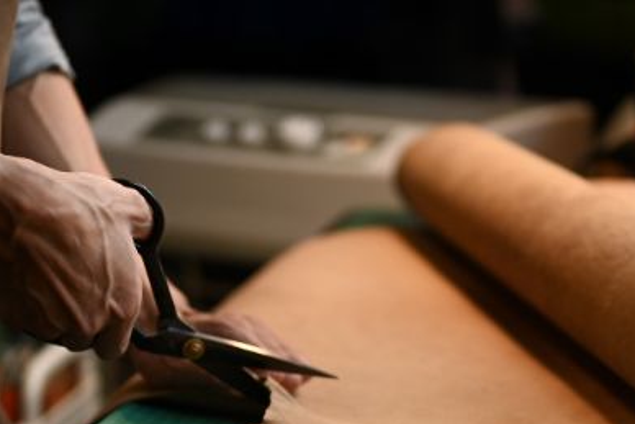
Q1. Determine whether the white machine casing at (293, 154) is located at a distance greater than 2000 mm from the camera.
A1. Yes.

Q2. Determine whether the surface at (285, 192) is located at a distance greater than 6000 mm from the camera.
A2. No.

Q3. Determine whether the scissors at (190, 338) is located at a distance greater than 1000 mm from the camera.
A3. Yes.

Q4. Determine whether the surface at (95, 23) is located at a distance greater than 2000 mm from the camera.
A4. Yes.

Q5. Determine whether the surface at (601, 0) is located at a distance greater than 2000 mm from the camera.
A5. Yes.

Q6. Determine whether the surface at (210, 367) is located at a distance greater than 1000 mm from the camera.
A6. Yes.

